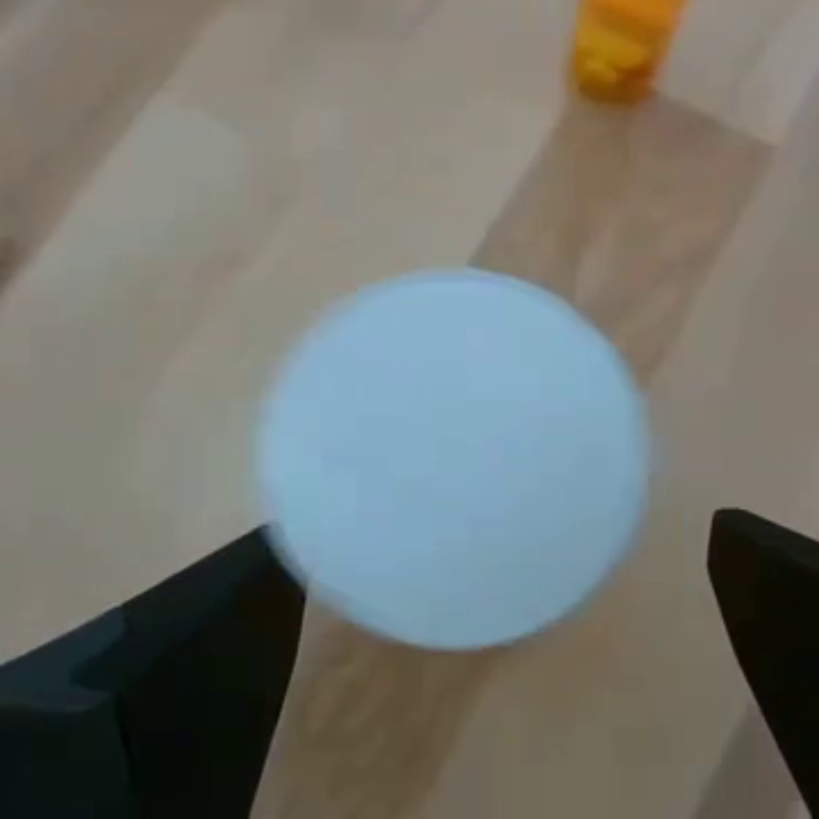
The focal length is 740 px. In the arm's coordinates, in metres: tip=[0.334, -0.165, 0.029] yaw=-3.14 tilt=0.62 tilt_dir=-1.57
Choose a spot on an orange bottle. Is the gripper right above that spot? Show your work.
Orange bottle: pixel (624, 44)
Going straight down, the gripper lands at: (504, 545)
Offset right in the picture: about 0.029 m
Offset up in the picture: about 0.105 m
Picture right, in the arm's axes = (cos(yaw), sin(yaw)) = (cos(-3.14), sin(-3.14)) = (-1.000, -0.002)
Picture up, in the arm's axes = (-sin(yaw), cos(yaw)) = (0.002, -1.000)
Move = offset right * picture right + offset up * picture up = 0.029 * (-1.000, -0.002) + 0.105 * (0.002, -1.000) = (-0.029, -0.105) m
Goal = tip + move = (0.334, -0.165) + (-0.029, -0.105) = (0.305, -0.270) m
Length of the move = sqrt((-0.029)^2 + (-0.105)^2) = 0.109 m
Lined up (within 0.02 m)? 0.109 >= 0.02, so no
